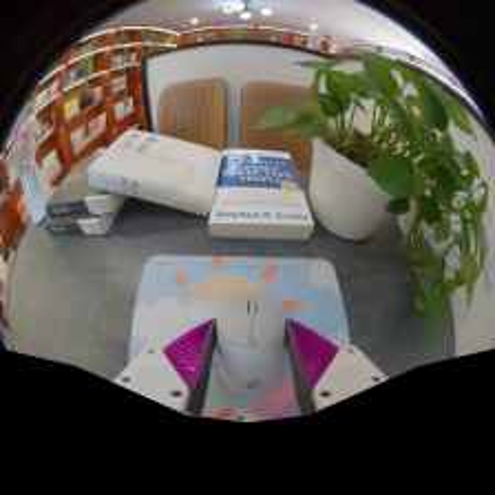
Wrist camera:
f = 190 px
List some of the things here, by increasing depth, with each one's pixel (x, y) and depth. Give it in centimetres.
1. blue mouse pad: [175, 295], 21.2 cm
2. thick white book: [149, 166], 24.4 cm
3. thick white book: [259, 193], 28.1 cm
4. brown leather chair: [257, 100], 62.6 cm
5. brown leather chair: [195, 111], 85.3 cm

